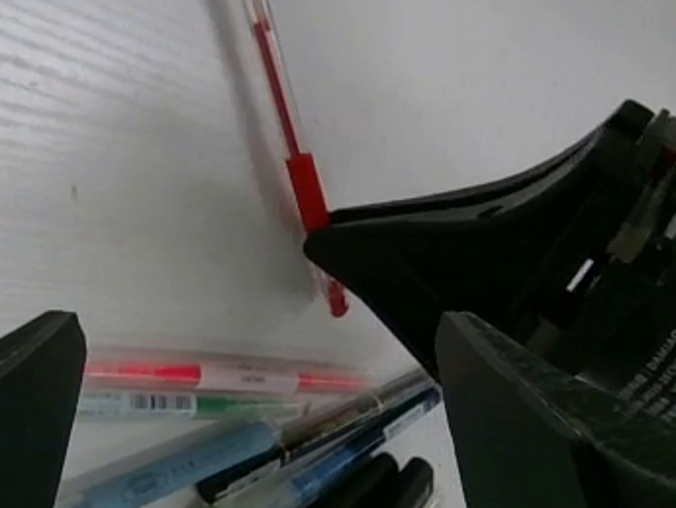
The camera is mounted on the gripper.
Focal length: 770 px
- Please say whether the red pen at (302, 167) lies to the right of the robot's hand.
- Yes.
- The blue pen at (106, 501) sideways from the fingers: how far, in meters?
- Maybe 0.050 meters left.
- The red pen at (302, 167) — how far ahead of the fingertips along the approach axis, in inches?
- 4.7 inches in the pointing direction.
